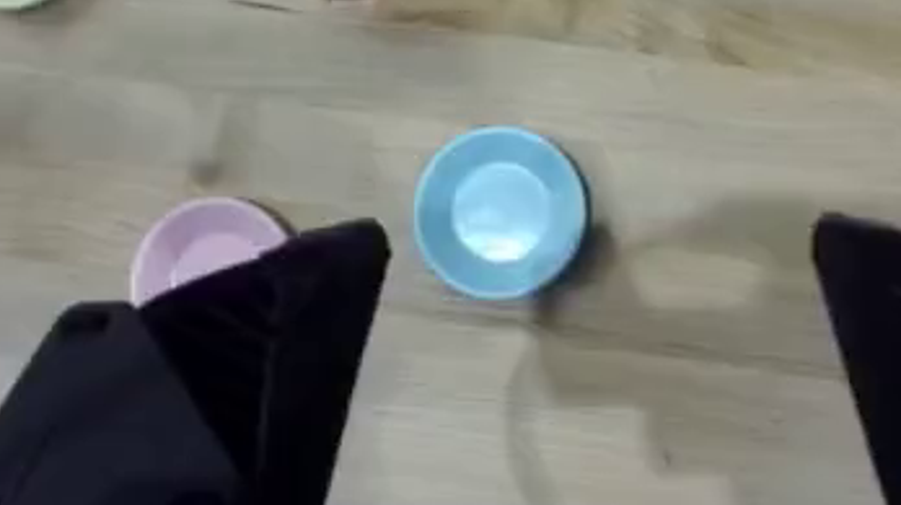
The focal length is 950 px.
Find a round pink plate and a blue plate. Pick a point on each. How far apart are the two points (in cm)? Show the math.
Round pink plate: pixel (213, 234), depth ≈ 43.8 cm
Blue plate: pixel (503, 187), depth ≈ 43.3 cm
Gap across the image ≈ 13.6 cm
Depth gap = 43.8 − 43.3 = 0.5 cm
Straight-line distance = √(gap across the image² + depth gap²) = √(13.6² + 0.5²) = 13.6 cm
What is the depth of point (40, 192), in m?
0.451
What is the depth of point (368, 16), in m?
0.450
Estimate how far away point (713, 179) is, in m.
0.434
